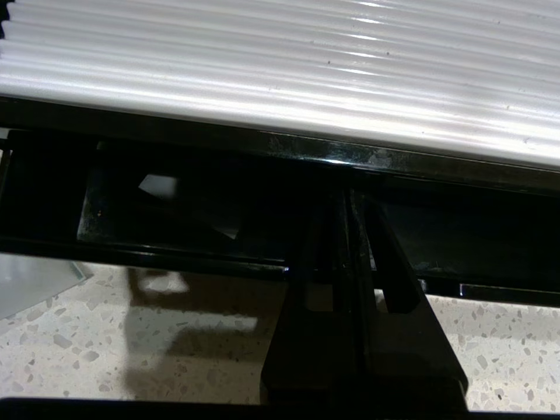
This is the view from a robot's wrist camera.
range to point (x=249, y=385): 144 millimeters.
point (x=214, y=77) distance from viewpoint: 94 millimeters.
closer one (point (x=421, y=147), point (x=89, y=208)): Point (x=421, y=147).
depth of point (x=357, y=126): 92 millimeters.
